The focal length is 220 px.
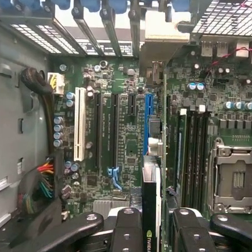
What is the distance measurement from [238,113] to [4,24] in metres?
0.25

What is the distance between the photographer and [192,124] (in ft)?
0.86

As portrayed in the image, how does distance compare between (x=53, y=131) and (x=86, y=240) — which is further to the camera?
(x=53, y=131)

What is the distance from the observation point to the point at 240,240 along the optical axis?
0.09 meters

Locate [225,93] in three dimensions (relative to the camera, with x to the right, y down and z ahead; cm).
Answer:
(12.2, -4.0, 26.0)

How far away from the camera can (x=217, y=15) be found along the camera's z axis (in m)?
0.18

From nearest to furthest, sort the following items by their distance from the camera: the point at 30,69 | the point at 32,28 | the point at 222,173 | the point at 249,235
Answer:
1. the point at 249,235
2. the point at 32,28
3. the point at 30,69
4. the point at 222,173

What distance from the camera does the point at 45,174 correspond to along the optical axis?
245 mm

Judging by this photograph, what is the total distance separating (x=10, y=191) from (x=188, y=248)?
0.18m

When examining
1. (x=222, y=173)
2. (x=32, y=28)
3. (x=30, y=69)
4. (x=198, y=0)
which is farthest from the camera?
(x=222, y=173)

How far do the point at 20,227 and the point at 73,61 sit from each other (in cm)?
18.3

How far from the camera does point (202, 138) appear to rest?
261mm

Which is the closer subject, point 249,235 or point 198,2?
point 249,235

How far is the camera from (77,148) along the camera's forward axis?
0.26 meters

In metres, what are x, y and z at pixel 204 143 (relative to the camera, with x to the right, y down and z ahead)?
(0.096, 0.021, 0.262)

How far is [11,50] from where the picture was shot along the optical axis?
197 millimetres

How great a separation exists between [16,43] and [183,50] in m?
0.17

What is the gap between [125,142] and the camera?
0.27 metres

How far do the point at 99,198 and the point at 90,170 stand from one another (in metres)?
0.04

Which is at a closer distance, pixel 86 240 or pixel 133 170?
pixel 86 240

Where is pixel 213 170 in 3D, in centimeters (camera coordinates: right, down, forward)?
(10.6, 5.4, 25.9)

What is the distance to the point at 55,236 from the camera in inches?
3.40

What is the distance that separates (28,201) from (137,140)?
131mm
